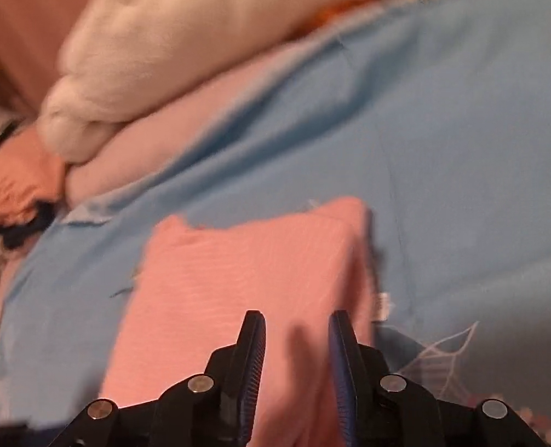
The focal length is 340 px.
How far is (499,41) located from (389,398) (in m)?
0.280

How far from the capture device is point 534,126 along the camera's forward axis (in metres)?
0.170

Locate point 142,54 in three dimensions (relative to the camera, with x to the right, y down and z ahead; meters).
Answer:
(-0.149, -0.187, 0.315)

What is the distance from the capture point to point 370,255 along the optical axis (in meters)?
0.198

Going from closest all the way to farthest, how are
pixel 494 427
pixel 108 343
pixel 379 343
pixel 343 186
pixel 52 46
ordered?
pixel 494 427 < pixel 379 343 < pixel 343 186 < pixel 108 343 < pixel 52 46

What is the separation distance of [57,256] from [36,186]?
137 mm

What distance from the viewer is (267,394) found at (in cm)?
13.9

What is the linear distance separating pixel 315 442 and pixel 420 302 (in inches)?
3.54

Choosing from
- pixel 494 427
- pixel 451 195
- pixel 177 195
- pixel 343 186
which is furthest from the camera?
pixel 177 195

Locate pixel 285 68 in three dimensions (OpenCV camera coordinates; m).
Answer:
(0.007, -0.140, 0.278)

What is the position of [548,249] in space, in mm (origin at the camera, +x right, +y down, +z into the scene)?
(144, 13, 133)

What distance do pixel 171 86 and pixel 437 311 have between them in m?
0.364

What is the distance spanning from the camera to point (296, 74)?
0.280 m

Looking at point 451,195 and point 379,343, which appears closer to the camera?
point 379,343

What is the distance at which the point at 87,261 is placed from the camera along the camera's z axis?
38.6 centimetres

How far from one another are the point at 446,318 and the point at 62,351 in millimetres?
393

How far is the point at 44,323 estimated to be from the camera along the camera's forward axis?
381mm

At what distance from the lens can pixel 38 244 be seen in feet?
1.711

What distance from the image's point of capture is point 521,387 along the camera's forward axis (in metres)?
0.106

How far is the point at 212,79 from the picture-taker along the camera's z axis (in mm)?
362

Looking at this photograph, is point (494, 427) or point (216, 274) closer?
point (494, 427)

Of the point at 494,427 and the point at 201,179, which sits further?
the point at 201,179

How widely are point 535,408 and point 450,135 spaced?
18.3 cm
